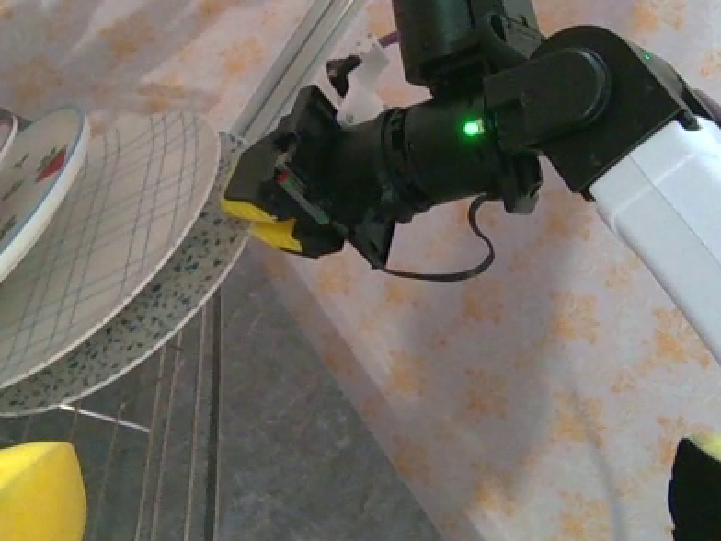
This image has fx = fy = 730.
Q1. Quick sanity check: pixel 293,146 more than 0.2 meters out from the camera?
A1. yes

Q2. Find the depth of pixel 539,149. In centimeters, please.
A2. 32.5 centimeters from the camera.

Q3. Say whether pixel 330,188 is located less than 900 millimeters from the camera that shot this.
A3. yes

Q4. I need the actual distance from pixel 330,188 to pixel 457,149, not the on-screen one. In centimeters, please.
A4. It's about 8.3 centimeters.

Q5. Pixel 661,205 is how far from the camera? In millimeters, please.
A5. 296 millimeters.

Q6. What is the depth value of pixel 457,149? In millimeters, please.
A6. 356 millimeters.

